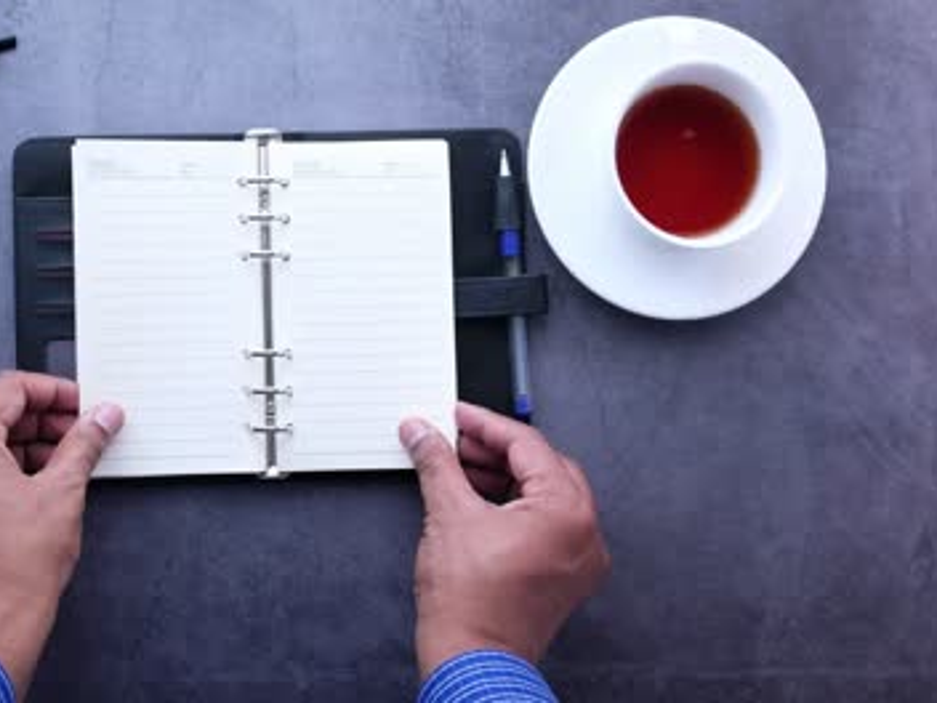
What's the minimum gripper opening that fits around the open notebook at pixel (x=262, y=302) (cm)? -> 19 centimeters
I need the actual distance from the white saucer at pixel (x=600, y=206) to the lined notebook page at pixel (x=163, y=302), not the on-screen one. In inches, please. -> 9 inches
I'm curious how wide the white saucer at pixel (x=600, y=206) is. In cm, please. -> 15 centimeters
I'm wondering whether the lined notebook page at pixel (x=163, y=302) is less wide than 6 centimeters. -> no
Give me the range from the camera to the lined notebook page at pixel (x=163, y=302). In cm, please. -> 64 centimeters
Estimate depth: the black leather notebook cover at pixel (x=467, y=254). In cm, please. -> 66 centimeters
